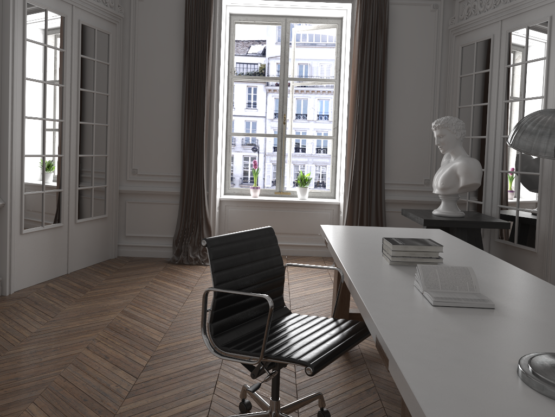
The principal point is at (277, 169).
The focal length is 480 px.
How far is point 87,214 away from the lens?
5.02 metres

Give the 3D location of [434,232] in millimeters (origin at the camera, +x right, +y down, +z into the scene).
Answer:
(1138, 451, 3462)

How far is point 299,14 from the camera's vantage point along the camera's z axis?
604 cm

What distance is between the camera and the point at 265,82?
9.04 metres

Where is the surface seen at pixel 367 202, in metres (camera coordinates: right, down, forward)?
(1.01, 0.37, 5.39)

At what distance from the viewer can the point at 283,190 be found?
245 inches

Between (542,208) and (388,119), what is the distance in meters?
1.96

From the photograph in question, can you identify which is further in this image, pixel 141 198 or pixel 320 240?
pixel 320 240

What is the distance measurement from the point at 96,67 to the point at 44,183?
1.37m

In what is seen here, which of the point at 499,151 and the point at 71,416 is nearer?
the point at 71,416

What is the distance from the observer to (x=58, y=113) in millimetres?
4539

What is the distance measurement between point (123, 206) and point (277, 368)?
4.02 m

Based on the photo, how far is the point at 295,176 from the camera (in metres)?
9.12

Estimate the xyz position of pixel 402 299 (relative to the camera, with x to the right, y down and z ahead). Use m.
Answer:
(0.48, 0.49, 1.82)

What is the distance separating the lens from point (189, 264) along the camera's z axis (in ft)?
17.4

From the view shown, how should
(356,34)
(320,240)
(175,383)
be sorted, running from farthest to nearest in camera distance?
(320,240)
(356,34)
(175,383)

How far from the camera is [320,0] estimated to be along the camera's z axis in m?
5.49

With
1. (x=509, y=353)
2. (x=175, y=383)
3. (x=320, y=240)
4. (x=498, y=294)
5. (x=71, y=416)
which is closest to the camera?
(x=509, y=353)

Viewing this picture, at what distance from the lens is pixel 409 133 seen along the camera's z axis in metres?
5.54

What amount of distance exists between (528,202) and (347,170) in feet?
6.19

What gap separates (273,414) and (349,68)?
4188 millimetres

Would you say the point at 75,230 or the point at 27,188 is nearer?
the point at 27,188

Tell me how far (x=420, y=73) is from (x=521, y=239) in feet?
7.12
